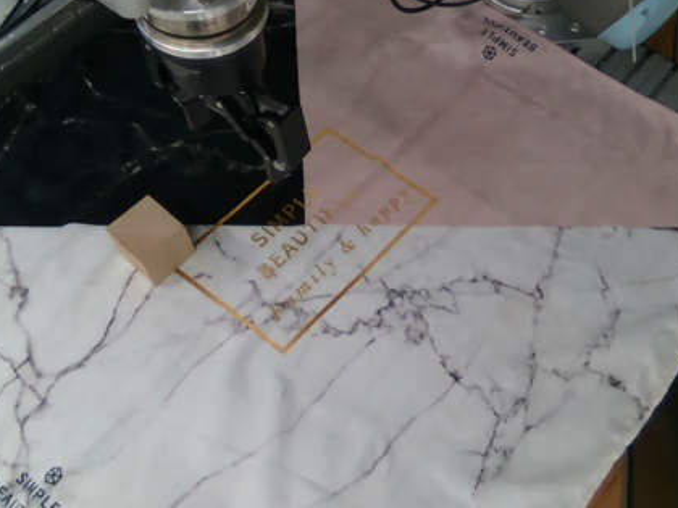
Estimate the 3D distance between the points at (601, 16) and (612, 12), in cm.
1.7
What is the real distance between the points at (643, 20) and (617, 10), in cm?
3.2
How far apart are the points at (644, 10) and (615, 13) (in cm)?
3.4
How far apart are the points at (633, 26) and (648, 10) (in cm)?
2.4
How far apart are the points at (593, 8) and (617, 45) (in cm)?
5.4
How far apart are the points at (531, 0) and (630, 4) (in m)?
0.168
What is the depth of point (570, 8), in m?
0.921
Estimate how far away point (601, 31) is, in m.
0.900
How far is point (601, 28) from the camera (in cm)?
89.5
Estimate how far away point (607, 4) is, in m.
0.865
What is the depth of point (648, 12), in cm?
84.5
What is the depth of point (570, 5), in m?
0.915
